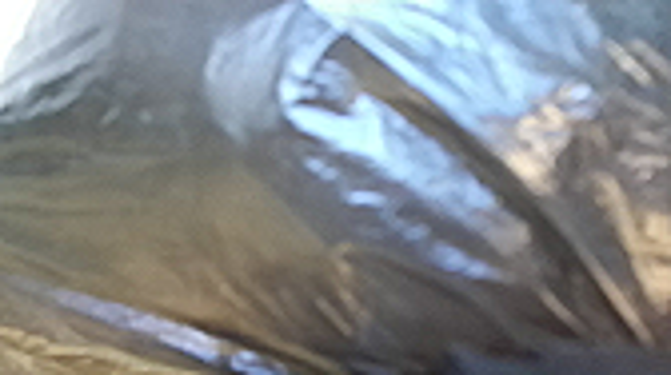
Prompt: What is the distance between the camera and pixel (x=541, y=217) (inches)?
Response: About 5.4 in

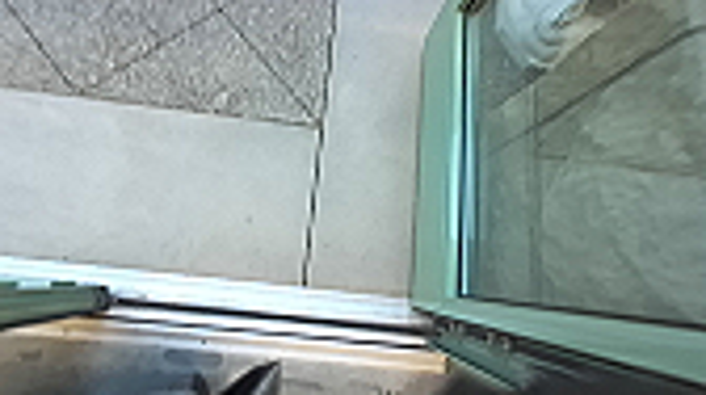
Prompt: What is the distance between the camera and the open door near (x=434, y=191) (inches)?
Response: About 35.3 in

